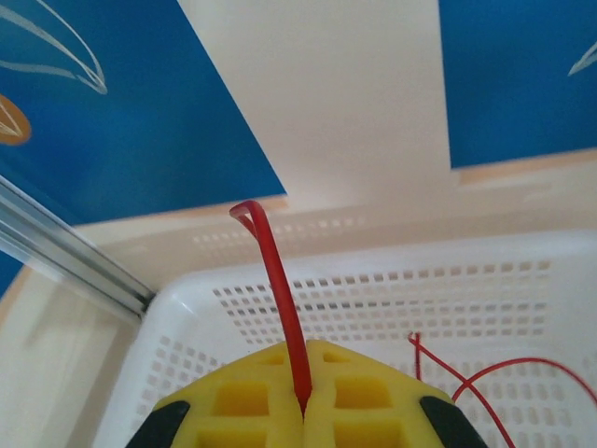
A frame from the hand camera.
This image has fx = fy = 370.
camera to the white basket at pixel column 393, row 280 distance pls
approx. 264 millimeters
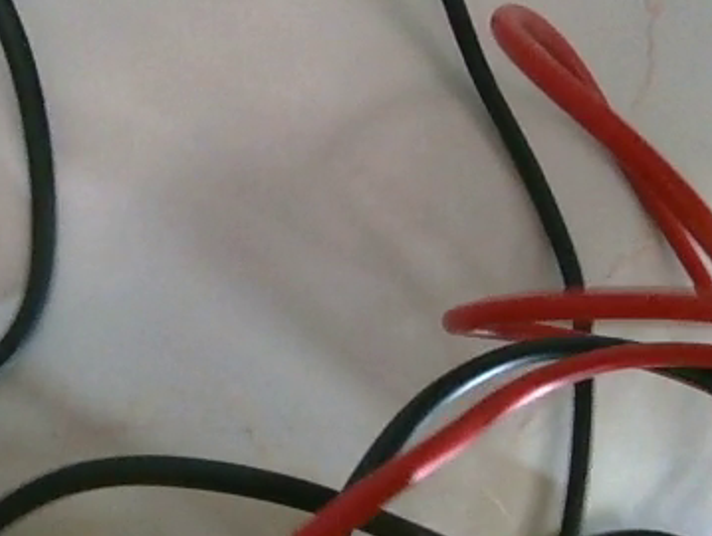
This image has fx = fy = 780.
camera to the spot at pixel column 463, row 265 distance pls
approx. 122 millimeters
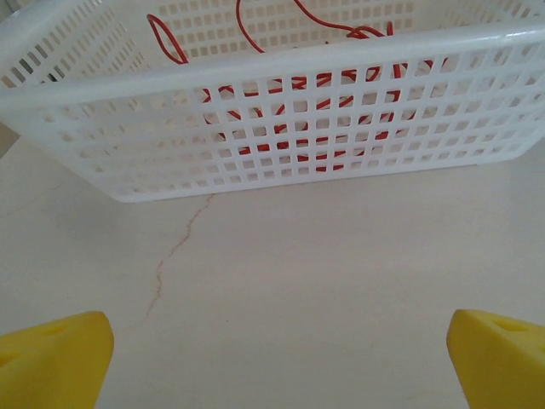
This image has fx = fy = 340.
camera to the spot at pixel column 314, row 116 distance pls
approx. 154 millimeters
